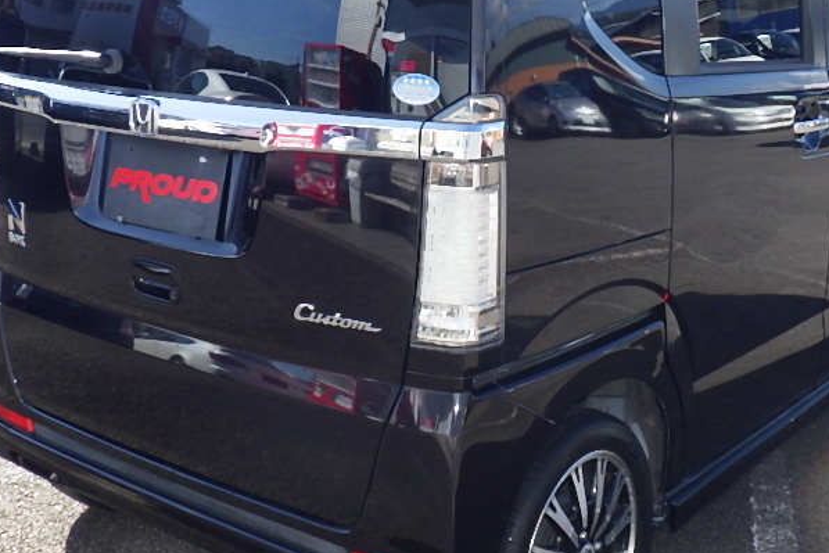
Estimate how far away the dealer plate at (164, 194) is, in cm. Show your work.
Edge pixels: (105, 180), (224, 197)
Physical size ≈ 22.0 cm
Size in pixels = √((224 − 105)² + (197 − 180)²) = 120 px
Focal length ≈ 1150 px
Depth = focal length × physical size / size in pixels = 1150 × 22.0 / 120 = 210.8 cm
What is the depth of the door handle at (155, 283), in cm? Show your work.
Edge pixels: (132, 280), (177, 280)
Physical size ≈ 8.5 cm
Size in pixels = 177 − 132 = 45 px
Depth = focal length × physical size / size in pixels = 1150 × 8.5 / 45 = 217.2 cm
